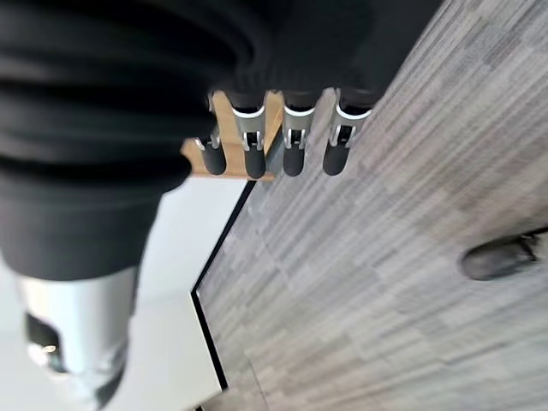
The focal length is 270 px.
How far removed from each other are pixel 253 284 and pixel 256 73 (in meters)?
1.063

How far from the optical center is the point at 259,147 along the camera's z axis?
0.157 metres

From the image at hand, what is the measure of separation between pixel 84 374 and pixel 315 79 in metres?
0.139

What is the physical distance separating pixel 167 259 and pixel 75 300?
115.5 centimetres

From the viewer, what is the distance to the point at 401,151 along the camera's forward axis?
625 mm

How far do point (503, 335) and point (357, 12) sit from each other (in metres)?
0.679

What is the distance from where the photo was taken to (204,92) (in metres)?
0.066

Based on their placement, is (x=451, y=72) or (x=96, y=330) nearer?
(x=96, y=330)

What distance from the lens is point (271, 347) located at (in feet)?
3.404

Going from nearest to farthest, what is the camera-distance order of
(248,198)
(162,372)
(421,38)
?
(421,38) < (248,198) < (162,372)

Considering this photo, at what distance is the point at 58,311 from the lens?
9.0 cm

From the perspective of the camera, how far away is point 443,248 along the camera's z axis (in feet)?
1.891

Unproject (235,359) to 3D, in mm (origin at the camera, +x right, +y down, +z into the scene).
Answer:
(-115, 640, 1233)

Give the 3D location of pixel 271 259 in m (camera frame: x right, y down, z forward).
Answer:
(0.040, 0.153, 0.997)

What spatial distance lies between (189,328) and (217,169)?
142.3cm

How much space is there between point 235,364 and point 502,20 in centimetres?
139.3

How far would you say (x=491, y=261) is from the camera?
1.634ft

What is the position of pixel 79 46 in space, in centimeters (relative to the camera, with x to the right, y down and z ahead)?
(-3.1, -2.9, 4.6)

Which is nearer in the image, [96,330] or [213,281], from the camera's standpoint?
[96,330]

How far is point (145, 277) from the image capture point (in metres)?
1.214

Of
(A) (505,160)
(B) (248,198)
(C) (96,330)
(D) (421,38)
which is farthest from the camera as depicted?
(B) (248,198)

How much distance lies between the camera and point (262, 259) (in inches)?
40.82

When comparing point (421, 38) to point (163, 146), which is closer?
point (163, 146)
